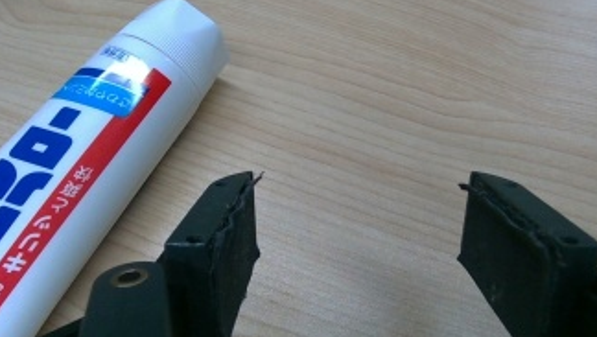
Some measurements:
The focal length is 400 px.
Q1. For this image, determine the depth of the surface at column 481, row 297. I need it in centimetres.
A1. The depth is 13 centimetres.

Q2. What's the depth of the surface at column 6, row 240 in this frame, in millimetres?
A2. Maybe 121 millimetres.

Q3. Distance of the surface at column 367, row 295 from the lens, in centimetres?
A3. That's 13 centimetres.

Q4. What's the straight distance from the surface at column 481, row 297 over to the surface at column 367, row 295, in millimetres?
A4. It's about 39 millimetres.

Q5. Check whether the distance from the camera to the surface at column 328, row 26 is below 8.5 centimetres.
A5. no

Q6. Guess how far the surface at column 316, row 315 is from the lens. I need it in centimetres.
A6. 13 centimetres from the camera.

